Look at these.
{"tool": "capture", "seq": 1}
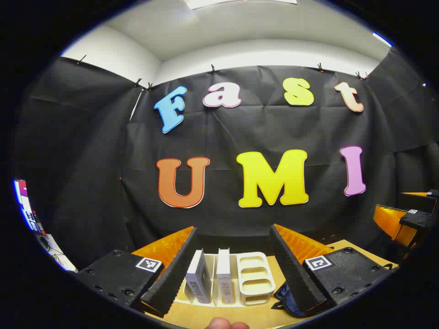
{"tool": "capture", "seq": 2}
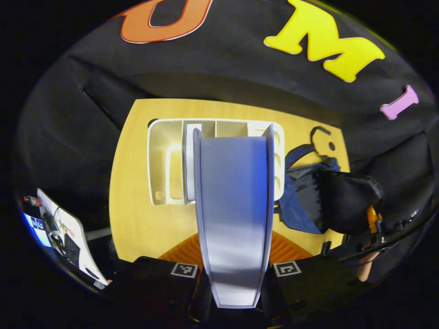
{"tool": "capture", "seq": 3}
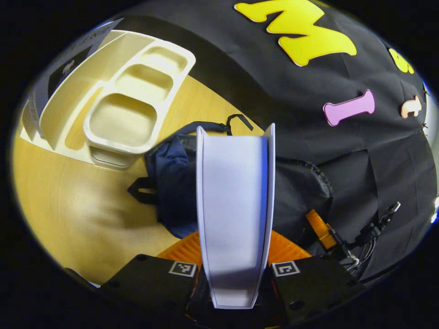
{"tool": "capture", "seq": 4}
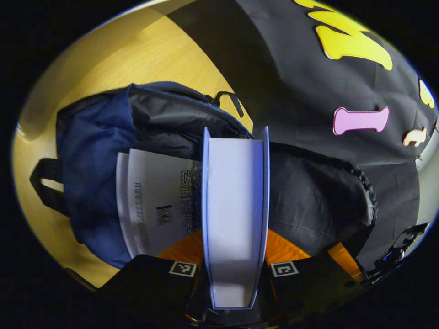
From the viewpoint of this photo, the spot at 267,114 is 20.7 inches away.
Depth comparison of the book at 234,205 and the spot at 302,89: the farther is the spot at 302,89.
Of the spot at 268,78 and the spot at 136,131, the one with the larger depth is the spot at 268,78.
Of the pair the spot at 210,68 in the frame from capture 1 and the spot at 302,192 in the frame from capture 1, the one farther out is the spot at 210,68 in the frame from capture 1.
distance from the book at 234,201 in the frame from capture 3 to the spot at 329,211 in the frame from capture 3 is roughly 10.2 inches
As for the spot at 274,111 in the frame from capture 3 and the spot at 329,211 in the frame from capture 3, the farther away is the spot at 274,111 in the frame from capture 3.
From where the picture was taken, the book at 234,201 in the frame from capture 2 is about 3.3 inches away.
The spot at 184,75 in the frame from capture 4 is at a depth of 10.0 inches.
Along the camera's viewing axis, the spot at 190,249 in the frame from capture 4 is 3.6 inches out.
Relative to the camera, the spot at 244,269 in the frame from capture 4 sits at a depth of 3.1 inches.
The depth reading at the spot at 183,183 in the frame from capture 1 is 25.8 inches.
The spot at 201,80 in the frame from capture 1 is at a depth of 29.0 inches.
